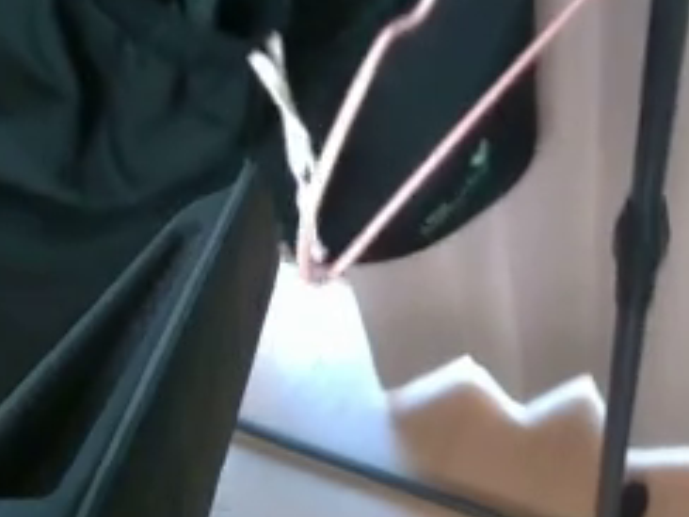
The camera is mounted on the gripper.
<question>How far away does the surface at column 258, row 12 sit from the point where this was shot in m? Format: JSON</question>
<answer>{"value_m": 0.537}</answer>
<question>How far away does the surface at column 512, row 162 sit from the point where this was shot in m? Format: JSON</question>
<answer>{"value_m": 0.741}</answer>
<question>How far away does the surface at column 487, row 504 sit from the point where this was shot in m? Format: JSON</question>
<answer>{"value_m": 1.278}</answer>
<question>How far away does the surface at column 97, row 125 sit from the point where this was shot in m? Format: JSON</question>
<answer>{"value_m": 0.583}</answer>
